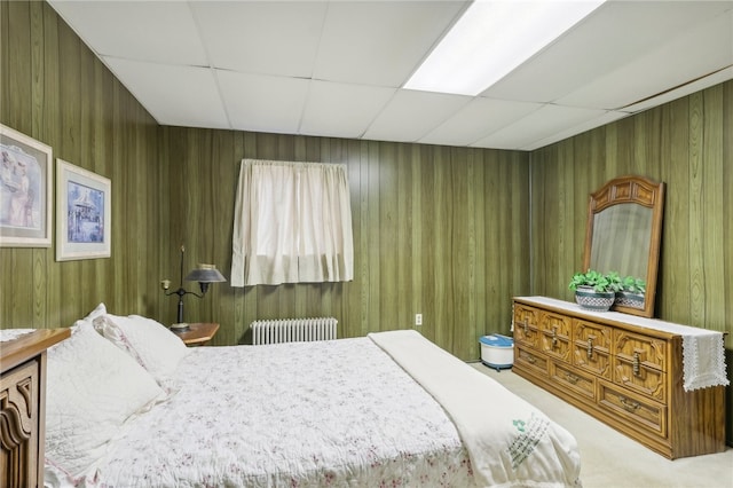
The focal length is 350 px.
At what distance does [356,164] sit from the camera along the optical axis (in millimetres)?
3840

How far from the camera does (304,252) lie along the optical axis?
3641 millimetres

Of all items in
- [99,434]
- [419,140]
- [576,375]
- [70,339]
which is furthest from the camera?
[419,140]

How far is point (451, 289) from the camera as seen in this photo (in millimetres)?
4102

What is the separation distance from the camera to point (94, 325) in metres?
1.80

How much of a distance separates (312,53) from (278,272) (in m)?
2.11

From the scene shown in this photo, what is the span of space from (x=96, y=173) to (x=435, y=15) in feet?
7.13

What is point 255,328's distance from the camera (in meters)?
3.43

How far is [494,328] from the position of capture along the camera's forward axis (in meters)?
4.22

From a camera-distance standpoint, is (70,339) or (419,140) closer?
(70,339)

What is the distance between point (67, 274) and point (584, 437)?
3.50m

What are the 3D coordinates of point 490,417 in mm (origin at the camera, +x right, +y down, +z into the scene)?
(537, 750, 1514)

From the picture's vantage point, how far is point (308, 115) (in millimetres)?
3088

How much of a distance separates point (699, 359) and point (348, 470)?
2459mm

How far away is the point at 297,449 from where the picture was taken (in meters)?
1.33

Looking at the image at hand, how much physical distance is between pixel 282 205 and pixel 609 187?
3.14 meters

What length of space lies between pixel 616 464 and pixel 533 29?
2.70m

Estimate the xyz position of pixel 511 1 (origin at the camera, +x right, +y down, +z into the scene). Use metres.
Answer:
(0.71, -1.18, 1.71)

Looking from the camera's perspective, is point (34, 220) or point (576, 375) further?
point (576, 375)

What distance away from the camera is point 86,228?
2.04 m

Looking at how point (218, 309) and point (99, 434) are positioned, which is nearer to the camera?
point (99, 434)

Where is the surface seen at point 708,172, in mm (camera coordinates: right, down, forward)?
(2460, -515, 2520)

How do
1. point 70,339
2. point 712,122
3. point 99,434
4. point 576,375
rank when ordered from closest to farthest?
point 99,434 < point 70,339 < point 712,122 < point 576,375
